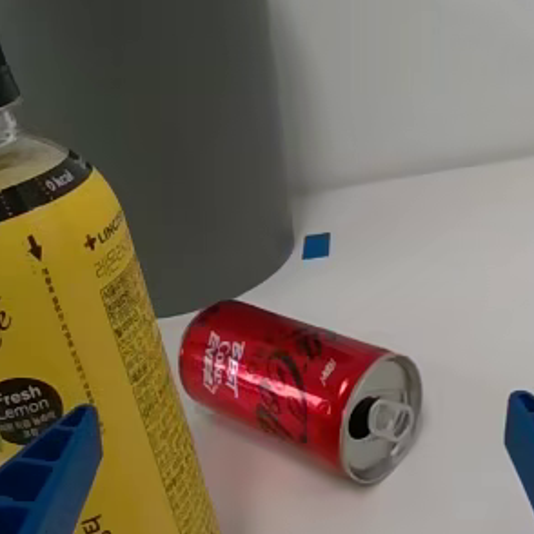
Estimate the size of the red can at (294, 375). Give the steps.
Actual size ≈ 11.2 cm
Opposite edges: (191, 324), (412, 435)
Size in the image = √((412 − 191)² + (435 − 324)²) = 247 px
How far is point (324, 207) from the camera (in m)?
0.565
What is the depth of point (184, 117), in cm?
40.0
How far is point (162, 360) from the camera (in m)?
0.204
